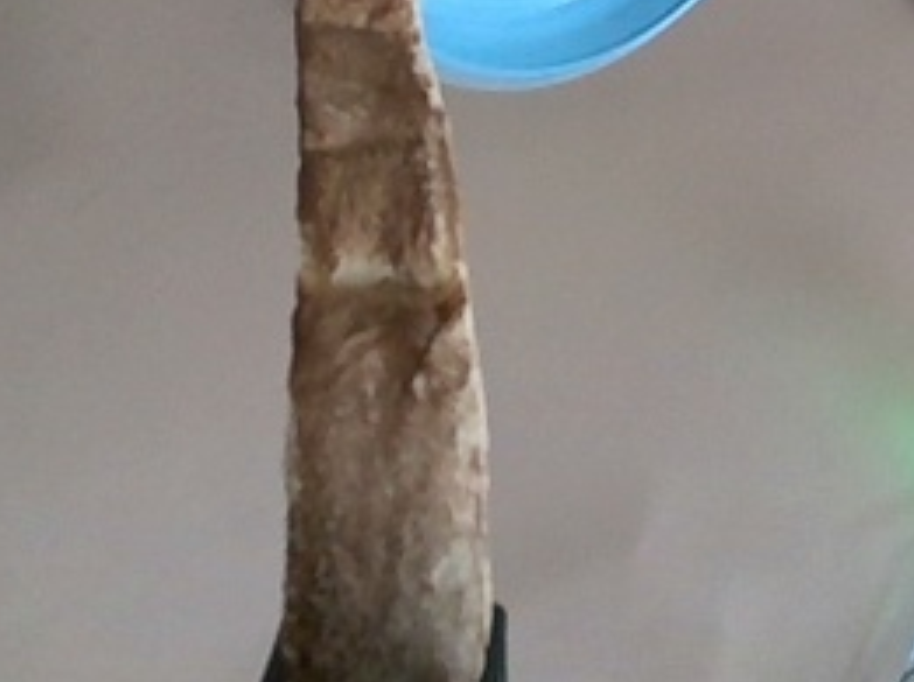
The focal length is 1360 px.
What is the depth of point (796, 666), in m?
0.927
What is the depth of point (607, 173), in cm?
56.2
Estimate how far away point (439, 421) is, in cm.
12.6
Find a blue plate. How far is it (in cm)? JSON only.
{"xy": [541, 36], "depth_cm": 47.5}
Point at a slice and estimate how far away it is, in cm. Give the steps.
Position in the image: (383, 372)
Edge pixels: (290, 434), (489, 439)
Apparent size = √((489 - 290)² + (439 - 434)²) = 199 px
Actual size ≈ 1.9 cm
Depth = focal length × actual size / apparent size = 1360 × 1.9 / 199 = 13.0 cm
